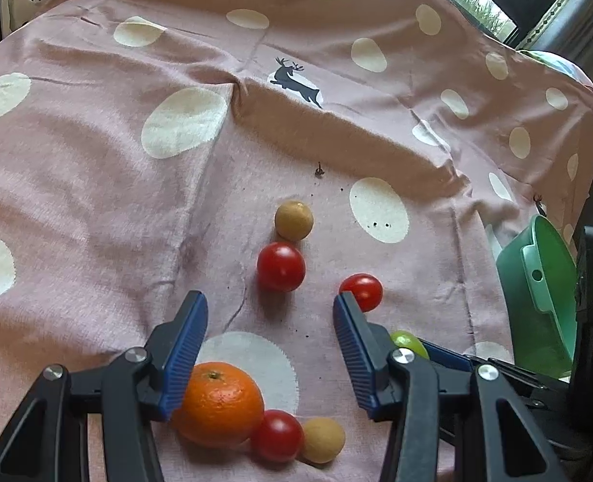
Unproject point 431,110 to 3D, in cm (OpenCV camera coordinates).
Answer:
(22.6, -21.0, 41.8)

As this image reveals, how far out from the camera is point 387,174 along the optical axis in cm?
28.6

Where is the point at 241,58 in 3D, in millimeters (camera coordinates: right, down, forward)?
(-62, -213, 297)

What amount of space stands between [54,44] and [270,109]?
0.844ft

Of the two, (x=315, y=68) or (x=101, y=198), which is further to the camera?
(x=315, y=68)

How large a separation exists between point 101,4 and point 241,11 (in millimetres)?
224

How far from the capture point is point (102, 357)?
99 millimetres

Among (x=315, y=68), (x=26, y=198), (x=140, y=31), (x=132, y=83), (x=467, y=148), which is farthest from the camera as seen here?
(x=467, y=148)

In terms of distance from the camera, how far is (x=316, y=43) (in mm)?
373

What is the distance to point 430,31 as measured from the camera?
0.428m

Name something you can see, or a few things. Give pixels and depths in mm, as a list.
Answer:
- tan round fruit [323, 440]: 129 mm
- red tomato [277, 435]: 120 mm
- pink dotted cloth [81, 178]: 158 mm

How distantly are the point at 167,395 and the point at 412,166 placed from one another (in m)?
0.294

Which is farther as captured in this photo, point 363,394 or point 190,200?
point 190,200

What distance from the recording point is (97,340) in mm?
102

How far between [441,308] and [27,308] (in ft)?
0.968

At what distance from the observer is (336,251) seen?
0.222 m

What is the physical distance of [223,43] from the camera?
0.301 meters

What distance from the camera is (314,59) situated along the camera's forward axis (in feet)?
1.181
